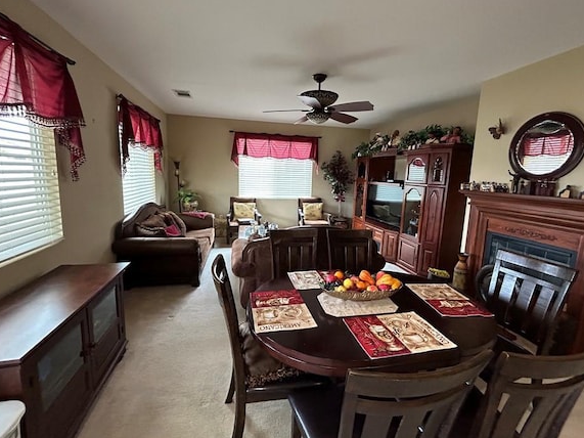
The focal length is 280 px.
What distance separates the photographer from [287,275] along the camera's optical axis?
2.04 metres

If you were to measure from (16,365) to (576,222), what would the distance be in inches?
144

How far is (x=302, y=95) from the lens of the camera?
2.97m

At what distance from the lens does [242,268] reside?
2740 mm

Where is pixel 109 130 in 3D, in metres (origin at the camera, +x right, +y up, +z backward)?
(-2.05, 1.00, -3.17)

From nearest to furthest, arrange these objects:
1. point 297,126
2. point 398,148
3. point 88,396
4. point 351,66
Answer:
1. point 88,396
2. point 351,66
3. point 398,148
4. point 297,126

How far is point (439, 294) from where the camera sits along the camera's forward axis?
1.80 meters

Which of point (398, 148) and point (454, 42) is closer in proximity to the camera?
point (454, 42)

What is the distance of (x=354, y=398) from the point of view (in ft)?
2.68

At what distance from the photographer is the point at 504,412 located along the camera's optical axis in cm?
96

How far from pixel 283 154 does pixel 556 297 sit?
5.25m

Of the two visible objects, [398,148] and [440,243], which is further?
[398,148]

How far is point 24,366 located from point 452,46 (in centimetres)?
346

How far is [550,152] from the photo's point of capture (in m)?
2.50

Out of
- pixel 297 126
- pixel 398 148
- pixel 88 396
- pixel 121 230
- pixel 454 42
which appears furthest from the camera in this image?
pixel 297 126

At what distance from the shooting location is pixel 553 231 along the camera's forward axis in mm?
2453

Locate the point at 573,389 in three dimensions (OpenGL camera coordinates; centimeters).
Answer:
(96, -58, -96)

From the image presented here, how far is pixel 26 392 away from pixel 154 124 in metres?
4.18

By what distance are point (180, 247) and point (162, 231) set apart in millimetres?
512

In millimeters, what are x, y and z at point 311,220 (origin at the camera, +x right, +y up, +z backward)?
(443, -24, -6287)

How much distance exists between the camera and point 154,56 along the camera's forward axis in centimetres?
280

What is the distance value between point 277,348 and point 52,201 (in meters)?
2.19
